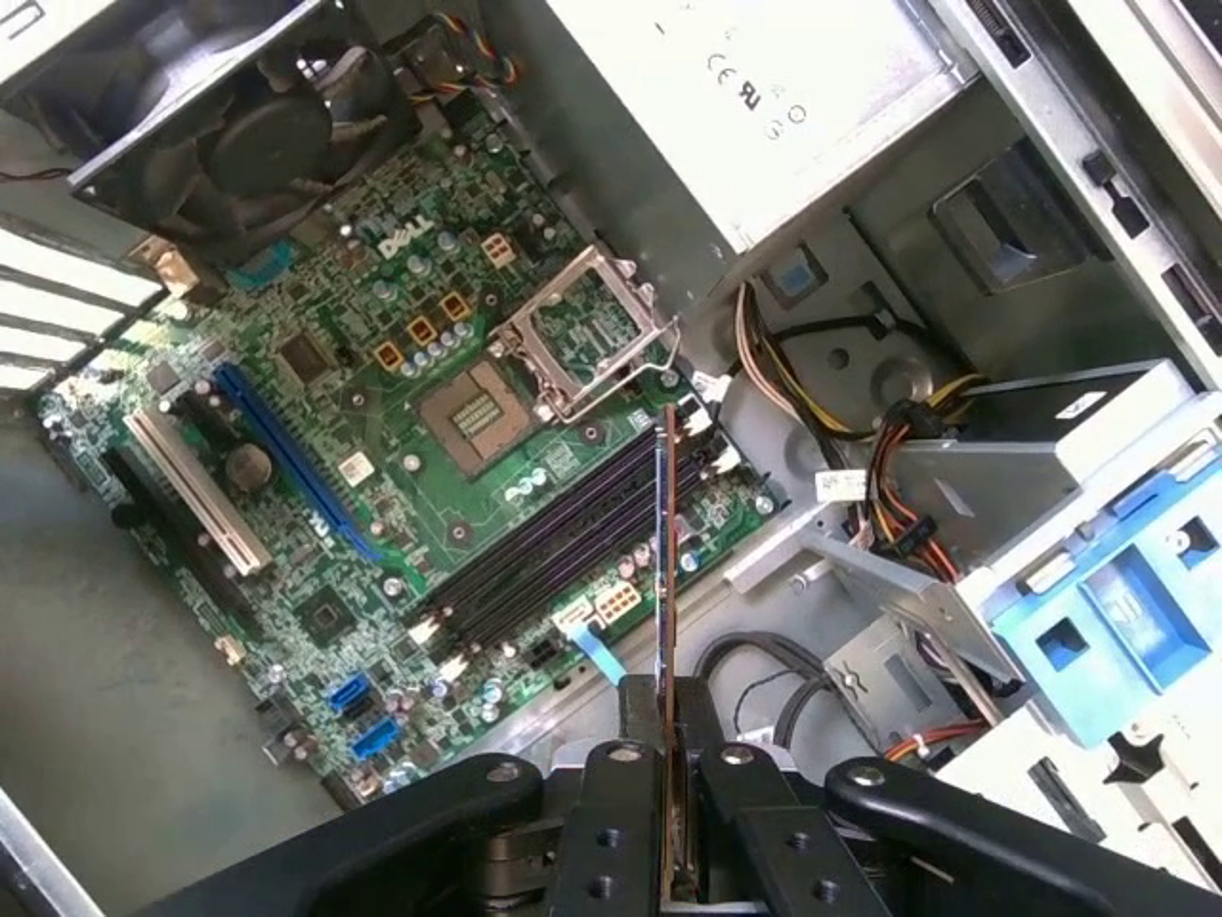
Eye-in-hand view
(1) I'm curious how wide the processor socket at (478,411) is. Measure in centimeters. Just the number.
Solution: 4.0
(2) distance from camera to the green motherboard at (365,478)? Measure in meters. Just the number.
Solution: 0.342
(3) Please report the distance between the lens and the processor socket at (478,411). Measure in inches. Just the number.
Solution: 13.4
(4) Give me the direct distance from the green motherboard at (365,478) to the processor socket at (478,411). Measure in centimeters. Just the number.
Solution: 6.0
